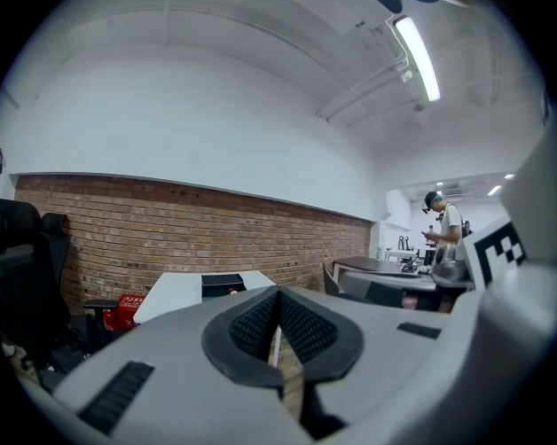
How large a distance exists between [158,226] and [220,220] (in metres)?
0.490

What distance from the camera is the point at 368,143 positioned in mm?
2422

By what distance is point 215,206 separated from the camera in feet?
3.382

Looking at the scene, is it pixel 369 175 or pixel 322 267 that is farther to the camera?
pixel 369 175

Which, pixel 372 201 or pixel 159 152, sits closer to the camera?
pixel 159 152

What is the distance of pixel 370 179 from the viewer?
230.7 cm

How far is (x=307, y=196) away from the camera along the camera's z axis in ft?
4.487

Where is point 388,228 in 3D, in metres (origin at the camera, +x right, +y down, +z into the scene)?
(3.318, 0.183, 3.376)

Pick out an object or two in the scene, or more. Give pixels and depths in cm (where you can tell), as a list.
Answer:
- box (222, 282): 69.9 cm
- person (445, 227)
- table (175, 296): 55.1 cm

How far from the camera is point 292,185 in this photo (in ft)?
4.164

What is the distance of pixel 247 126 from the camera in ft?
3.399

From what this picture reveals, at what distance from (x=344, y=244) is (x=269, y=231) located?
1.326m

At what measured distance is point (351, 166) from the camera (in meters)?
1.919

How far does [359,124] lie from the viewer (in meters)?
1.949

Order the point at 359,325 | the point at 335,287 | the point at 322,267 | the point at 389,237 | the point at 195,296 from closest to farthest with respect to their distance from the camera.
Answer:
the point at 359,325 < the point at 195,296 < the point at 335,287 < the point at 322,267 < the point at 389,237

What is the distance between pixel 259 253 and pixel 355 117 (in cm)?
268.5

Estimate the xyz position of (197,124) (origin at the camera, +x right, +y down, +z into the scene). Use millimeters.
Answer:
(-638, -774, 814)

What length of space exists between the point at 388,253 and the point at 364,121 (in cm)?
255.7
